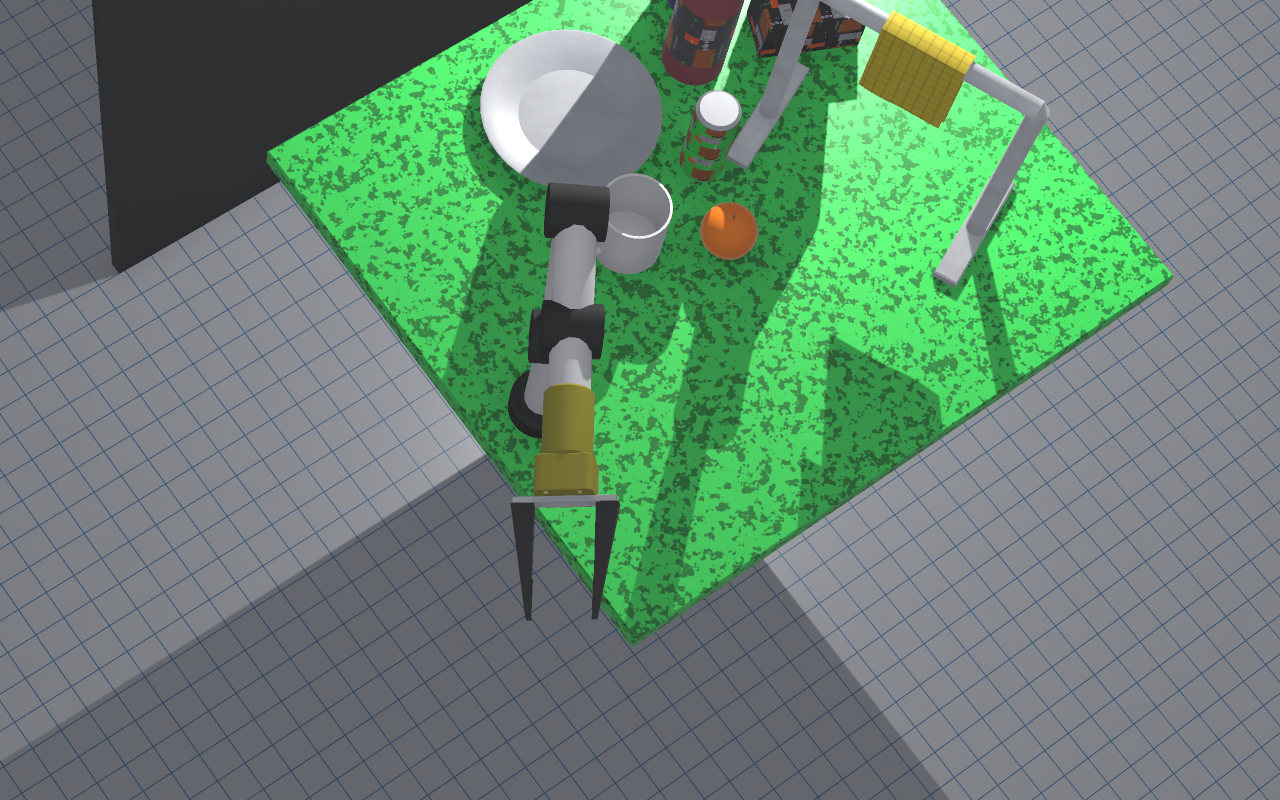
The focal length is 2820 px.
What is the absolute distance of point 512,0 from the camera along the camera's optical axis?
168.13 inches

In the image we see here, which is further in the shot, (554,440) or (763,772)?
(763,772)

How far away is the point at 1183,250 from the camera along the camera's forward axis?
444.4 centimetres

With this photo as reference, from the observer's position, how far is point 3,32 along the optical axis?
430.8 cm

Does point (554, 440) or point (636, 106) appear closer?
point (554, 440)

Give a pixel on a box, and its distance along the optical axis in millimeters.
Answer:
[821,34], 3376 millimeters

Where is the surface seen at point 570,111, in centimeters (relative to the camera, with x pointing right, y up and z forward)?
(-8.2, 34.1, 332.8)

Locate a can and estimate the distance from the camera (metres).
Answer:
(710, 135), 3.212 metres

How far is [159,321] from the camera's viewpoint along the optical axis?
4.16 m

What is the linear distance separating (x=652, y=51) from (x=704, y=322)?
1.180 feet

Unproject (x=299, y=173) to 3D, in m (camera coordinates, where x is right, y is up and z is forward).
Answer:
(-0.393, 0.261, 3.251)

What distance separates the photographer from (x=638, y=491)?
3153 mm

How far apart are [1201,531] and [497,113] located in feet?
4.89

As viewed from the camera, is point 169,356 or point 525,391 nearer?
point 525,391

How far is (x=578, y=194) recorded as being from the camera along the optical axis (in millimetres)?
2882

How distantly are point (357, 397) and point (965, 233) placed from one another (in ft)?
3.82

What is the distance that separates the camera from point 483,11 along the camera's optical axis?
423.5 cm

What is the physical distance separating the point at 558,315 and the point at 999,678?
1.48 m

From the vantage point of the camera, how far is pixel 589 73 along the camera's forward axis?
3.35 metres
